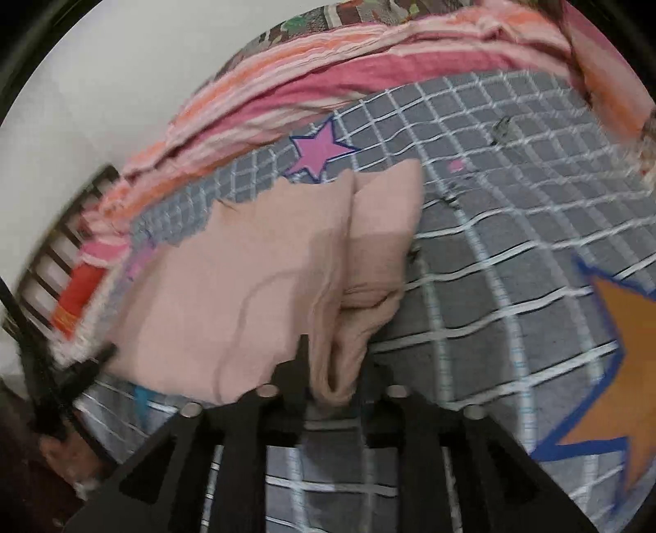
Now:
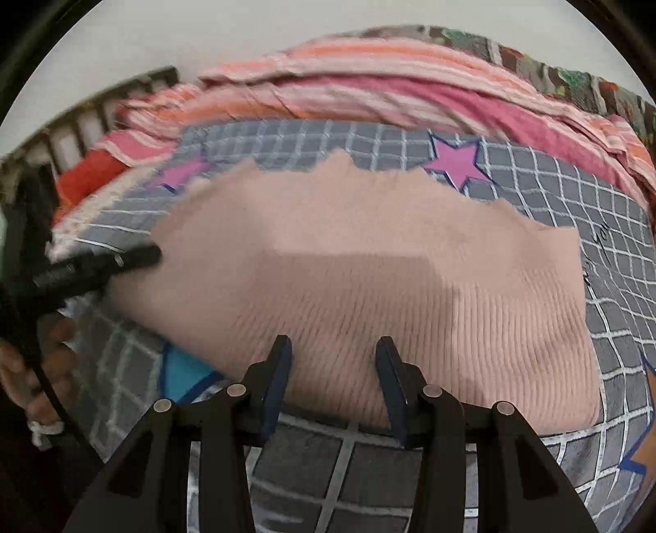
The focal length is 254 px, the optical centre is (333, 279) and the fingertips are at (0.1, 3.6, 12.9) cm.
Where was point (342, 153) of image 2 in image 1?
[216, 202]
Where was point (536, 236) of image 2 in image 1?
[359, 195]
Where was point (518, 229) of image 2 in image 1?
[346, 195]
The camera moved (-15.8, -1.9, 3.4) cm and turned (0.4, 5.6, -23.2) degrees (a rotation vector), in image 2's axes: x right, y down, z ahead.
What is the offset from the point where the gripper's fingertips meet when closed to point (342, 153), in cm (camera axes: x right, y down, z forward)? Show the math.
Match in image 1: (216, 202)
Lens distortion: too large to triangulate
Depth by eye ~ 29.7 cm
Right of the camera ~ 1.2 cm
Down from the camera ~ -16.1 cm
Offset = (right, down, depth) - fingertips = (1.2, -16.1, 29.7) - (0.1, 3.6, 12.9) = (1.1, -19.7, 16.8) cm
Is that point where the fingertips would close? no
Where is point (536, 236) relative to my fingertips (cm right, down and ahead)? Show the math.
Match in image 1: (359, 195)
Lens distortion: too large to triangulate
Depth by eye ~ 17.0 cm
Right of the camera ~ 18.2 cm
Down from the camera ~ -3.8 cm
Offset = (right, down, depth) - fingertips = (18.2, -3.8, 17.0) - (0.1, 3.6, 12.9) = (18.1, -7.4, 4.1) cm
Is that point where the fingertips would close? no
